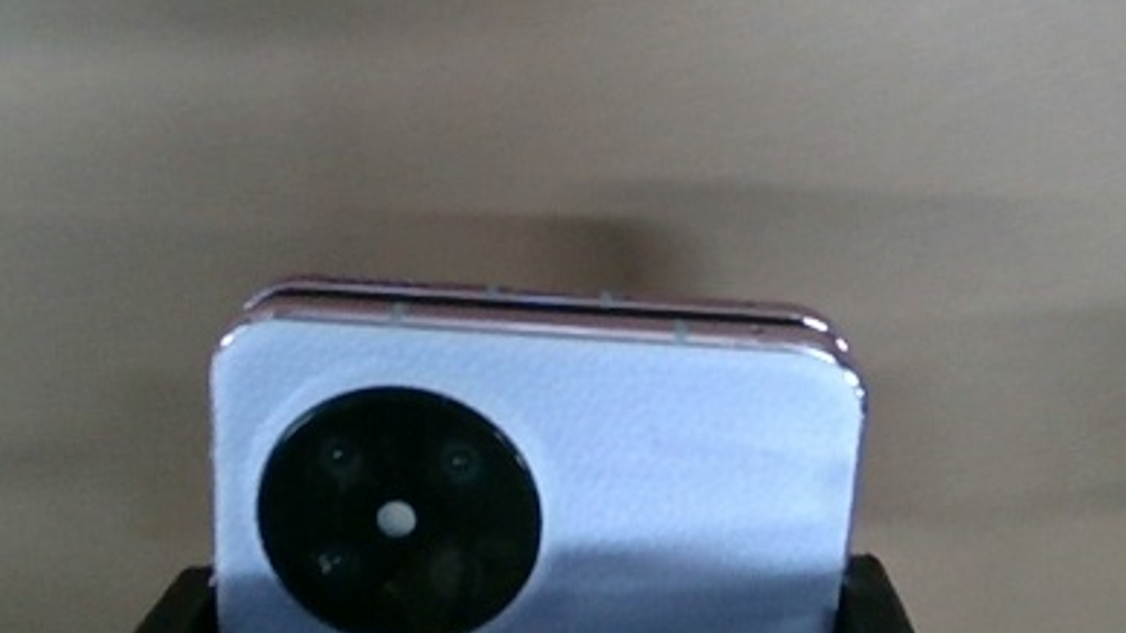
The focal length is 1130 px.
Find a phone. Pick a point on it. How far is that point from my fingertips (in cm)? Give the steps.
Where the fingertips would meet: at (531, 593), depth ≈ 16.4 cm
Phone: at (535, 529), depth ≈ 12.8 cm
Forward = object depth - fingertip depth = 12.8 - 16.4 = -3.6 cm
Right of the fingertips ≈ 0.3 cm
Down from the fingertips ≈ -2.0 cm
Straight-line distance = √(forward² + right² + down²) = √((-3.6)² + 0.3² + (-2.0)²) = 4.1 cm
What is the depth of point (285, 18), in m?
0.174
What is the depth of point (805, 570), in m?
0.130
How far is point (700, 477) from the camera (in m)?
0.127
